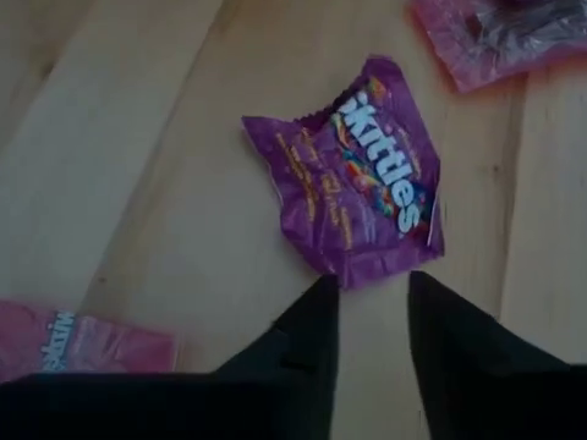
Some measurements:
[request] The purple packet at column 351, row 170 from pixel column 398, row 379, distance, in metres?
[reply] The distance separating the purple packet at column 351, row 170 and pixel column 398, row 379 is roughly 0.074 m.
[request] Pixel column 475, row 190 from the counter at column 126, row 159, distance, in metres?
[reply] The distance separating pixel column 475, row 190 and the counter at column 126, row 159 is roughly 0.130 m.
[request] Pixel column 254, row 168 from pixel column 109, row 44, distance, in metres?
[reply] The distance separating pixel column 254, row 168 and pixel column 109, row 44 is roughly 0.075 m.
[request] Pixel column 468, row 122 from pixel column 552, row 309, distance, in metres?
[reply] The distance separating pixel column 468, row 122 and pixel column 552, row 309 is roughly 0.080 m.
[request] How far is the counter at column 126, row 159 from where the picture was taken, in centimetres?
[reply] The counter at column 126, row 159 is at a depth of 14.5 cm.
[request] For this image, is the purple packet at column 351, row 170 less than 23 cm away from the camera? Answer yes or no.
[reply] Yes
